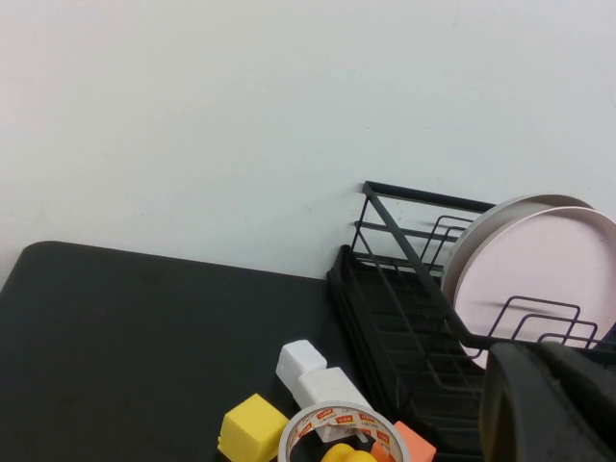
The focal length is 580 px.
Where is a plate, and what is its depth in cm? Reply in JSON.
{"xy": [554, 255], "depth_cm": 58.7}
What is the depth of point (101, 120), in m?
0.610
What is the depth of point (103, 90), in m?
0.595
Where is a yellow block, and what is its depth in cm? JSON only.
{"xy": [253, 425], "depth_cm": 42.7}
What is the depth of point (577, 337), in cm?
61.7
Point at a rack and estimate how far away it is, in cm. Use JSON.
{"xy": [405, 329], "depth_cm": 64.9}
